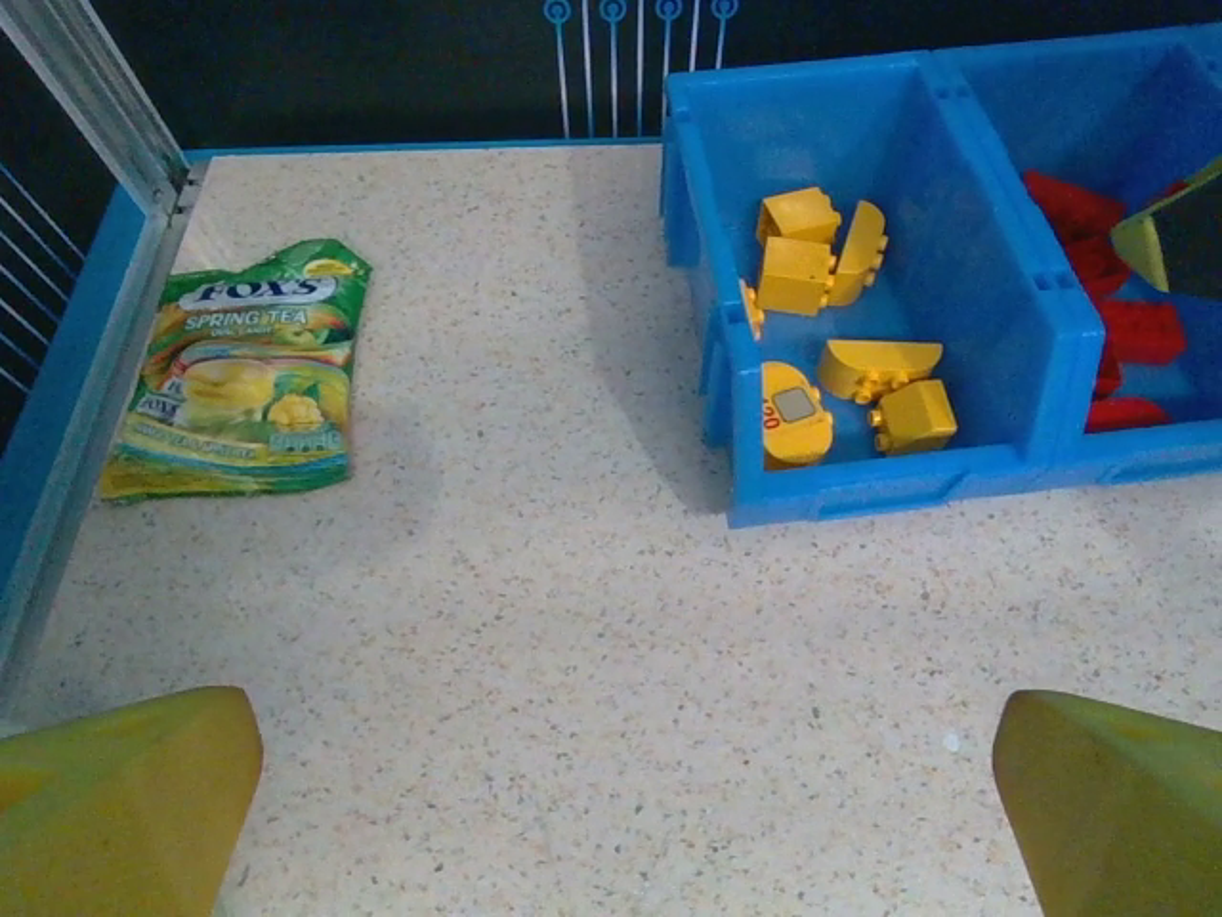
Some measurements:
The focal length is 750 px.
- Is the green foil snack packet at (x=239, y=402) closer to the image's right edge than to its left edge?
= no
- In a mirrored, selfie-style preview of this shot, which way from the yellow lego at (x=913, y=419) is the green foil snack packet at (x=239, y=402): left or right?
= right
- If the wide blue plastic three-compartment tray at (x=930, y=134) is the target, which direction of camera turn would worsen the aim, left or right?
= left
